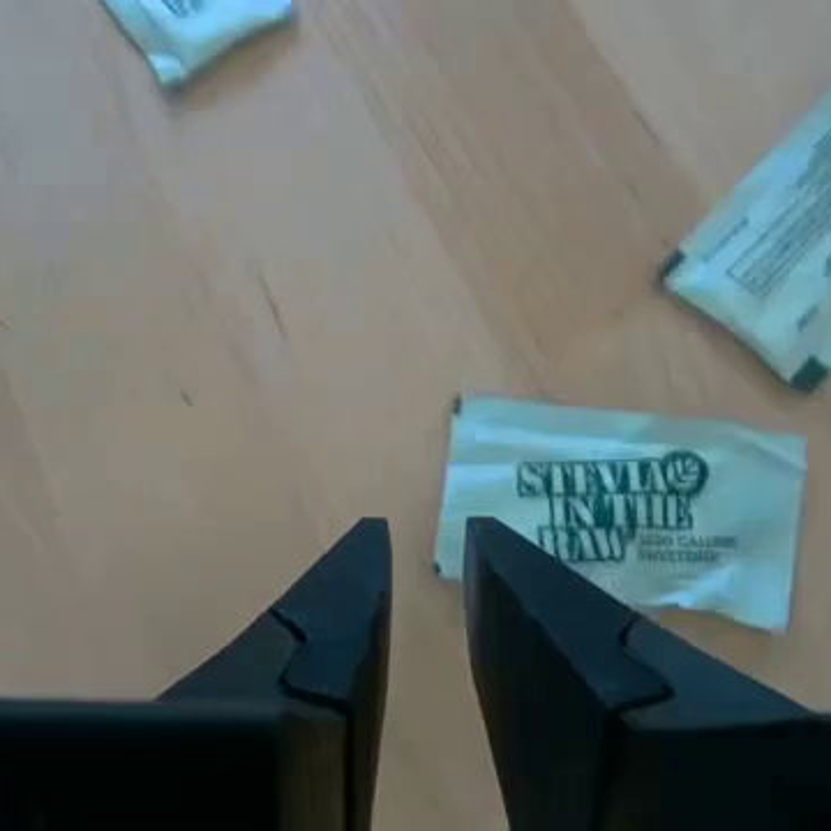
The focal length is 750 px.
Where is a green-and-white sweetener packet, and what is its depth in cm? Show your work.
Location: (622, 508)
Endpoints: (444, 477), (799, 535)
Span in the image = sqrt((799 - 444)**2 + (535 - 477)**2) = 360 px
Actual span ~ 6.1 cm
Distance = focal length * actual span / span in the image = 750 * 6.1 / 360 = 12.7 cm
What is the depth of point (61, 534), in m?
0.147
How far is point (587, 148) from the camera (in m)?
0.145
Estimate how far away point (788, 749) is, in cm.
3.8
